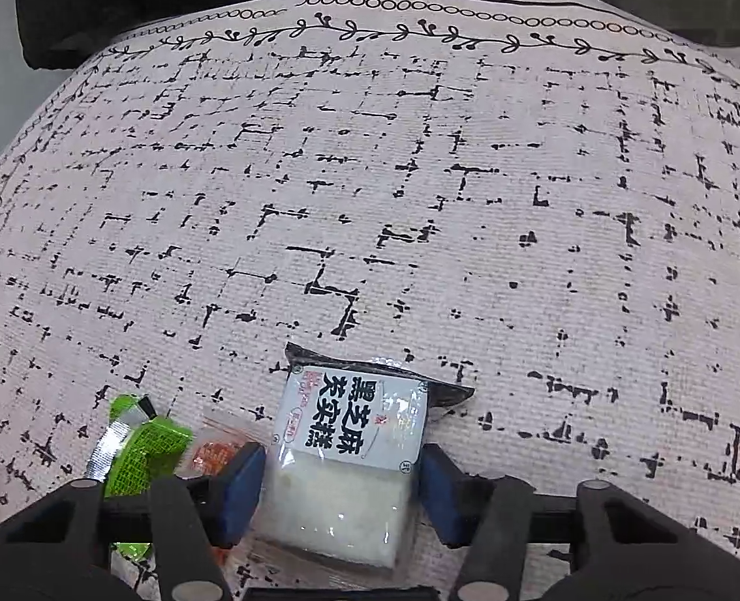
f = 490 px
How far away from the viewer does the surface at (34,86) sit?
1094 mm

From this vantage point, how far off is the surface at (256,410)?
186 mm

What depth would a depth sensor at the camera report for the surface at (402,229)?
217 mm

